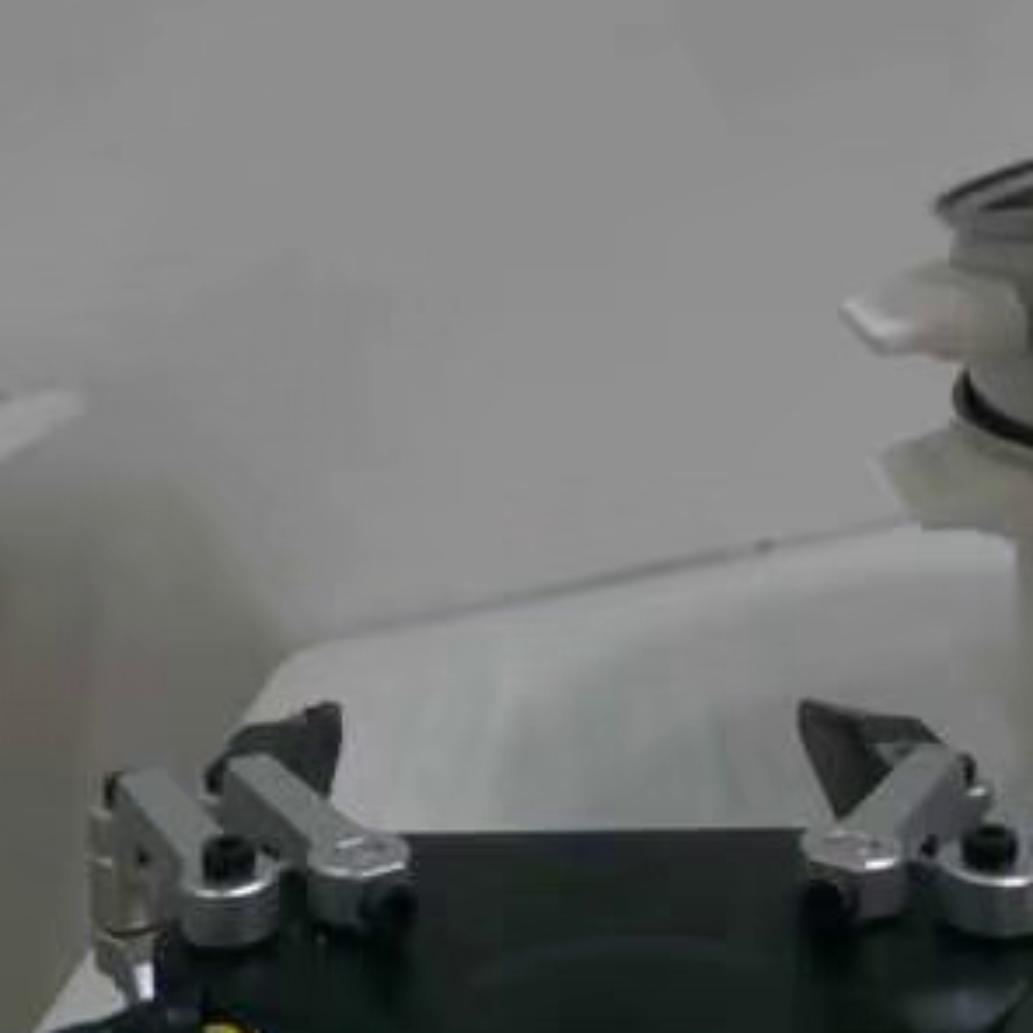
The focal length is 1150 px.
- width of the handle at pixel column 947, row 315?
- 58 millimeters
